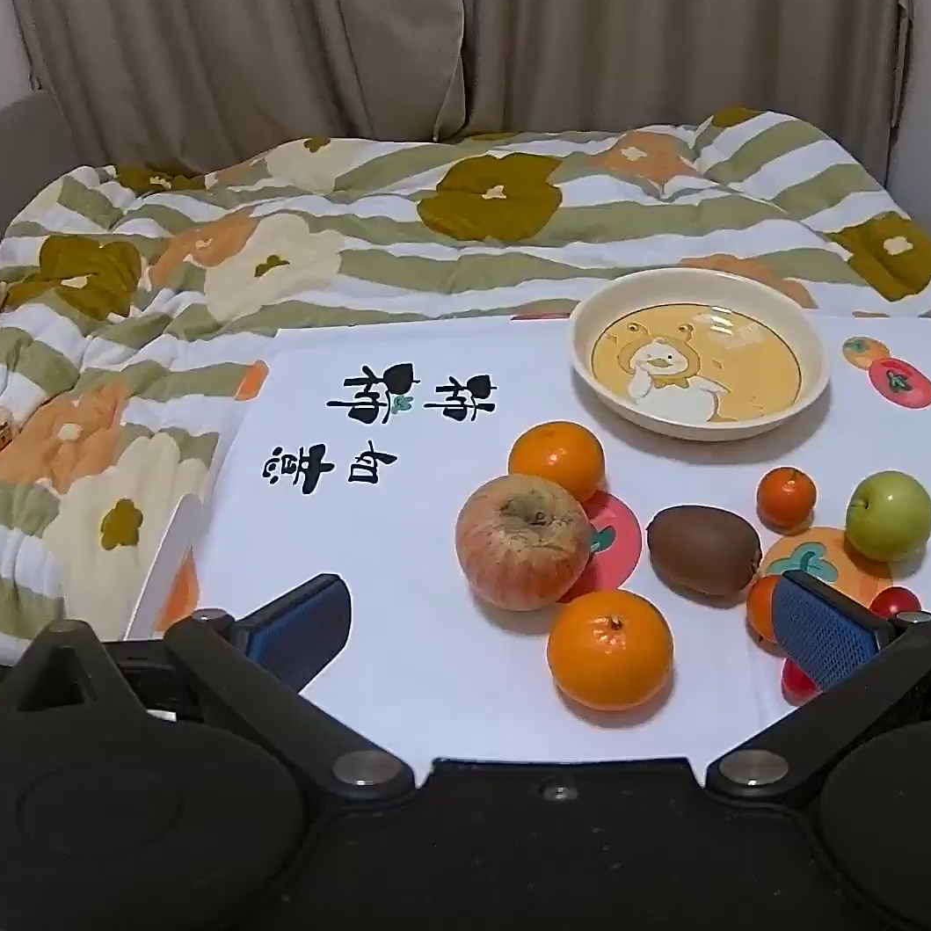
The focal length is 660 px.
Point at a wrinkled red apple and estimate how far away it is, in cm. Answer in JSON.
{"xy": [523, 532], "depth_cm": 32.2}
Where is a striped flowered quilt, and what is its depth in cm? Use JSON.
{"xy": [152, 286], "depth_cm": 99.0}
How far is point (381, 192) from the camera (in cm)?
121.1
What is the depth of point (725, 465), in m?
0.431
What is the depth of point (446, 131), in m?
1.306
